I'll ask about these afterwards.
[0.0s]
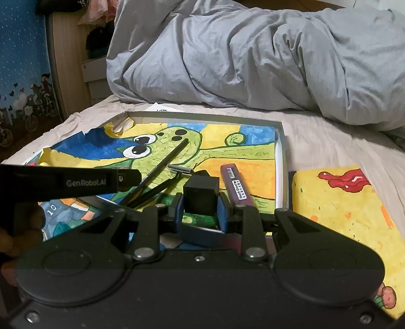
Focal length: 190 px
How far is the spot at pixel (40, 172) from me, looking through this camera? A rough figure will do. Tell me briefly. Estimated at 74 mm.
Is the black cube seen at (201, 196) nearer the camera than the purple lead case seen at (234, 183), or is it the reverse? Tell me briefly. That's the black cube.
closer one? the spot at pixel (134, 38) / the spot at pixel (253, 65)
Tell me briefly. The spot at pixel (253, 65) is closer.
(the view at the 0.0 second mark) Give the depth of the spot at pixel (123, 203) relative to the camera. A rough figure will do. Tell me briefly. Approximately 205 mm.
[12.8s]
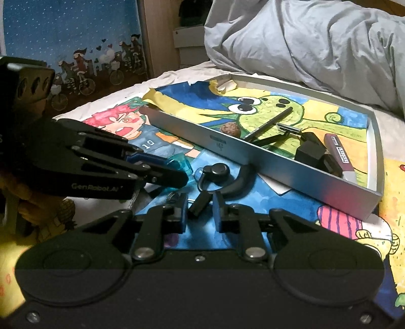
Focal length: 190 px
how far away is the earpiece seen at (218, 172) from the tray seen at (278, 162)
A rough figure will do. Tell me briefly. approx 61 mm
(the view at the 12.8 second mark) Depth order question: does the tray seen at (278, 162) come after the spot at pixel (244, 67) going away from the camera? No.
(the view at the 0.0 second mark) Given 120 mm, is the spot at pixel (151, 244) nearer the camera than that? Yes.
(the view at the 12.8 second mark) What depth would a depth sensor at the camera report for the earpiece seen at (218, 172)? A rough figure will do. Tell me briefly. The camera is 189 mm from the earpiece seen at (218, 172).
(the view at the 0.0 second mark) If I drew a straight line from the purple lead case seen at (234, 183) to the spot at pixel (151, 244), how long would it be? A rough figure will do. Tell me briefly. About 163 mm.
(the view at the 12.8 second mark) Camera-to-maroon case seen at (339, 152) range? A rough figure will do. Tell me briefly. The depth is 181 mm.
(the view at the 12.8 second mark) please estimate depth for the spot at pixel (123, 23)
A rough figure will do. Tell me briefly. Maybe 834 mm.
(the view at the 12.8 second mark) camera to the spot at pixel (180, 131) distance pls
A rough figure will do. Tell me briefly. Its depth is about 264 mm.
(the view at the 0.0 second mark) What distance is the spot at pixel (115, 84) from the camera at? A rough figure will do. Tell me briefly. 612 mm.
